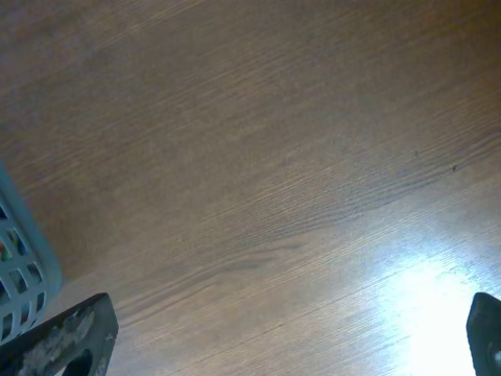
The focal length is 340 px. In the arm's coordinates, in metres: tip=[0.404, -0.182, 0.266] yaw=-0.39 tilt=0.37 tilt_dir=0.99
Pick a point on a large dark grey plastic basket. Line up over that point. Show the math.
Large dark grey plastic basket: at (17, 285)
Going straight down, the gripper lands at: (278, 203)
Offset right in the picture: about -0.225 m
Offset up in the picture: about -0.062 m
Picture right, in the arm's axes = (cos(yaw), sin(yaw)) = (cos(-0.39), sin(-0.39)) = (0.925, -0.380)
Picture up, in the arm's axes = (-sin(yaw), cos(yaw)) = (0.380, 0.925)
Move = offset right * picture right + offset up * picture up = -0.225 * (0.925, -0.380) + (-0.062) * (0.380, 0.925) = (-0.232, 0.028) m
New position = tip + move = (0.404, -0.182) + (-0.232, 0.028) = (0.172, -0.154) m
Distance to move = sqrt((-0.232)^2 + 0.028^2) = 0.234 m
Lined up to begin with (within 0.02 m)? 0.234 >= 0.02, so no
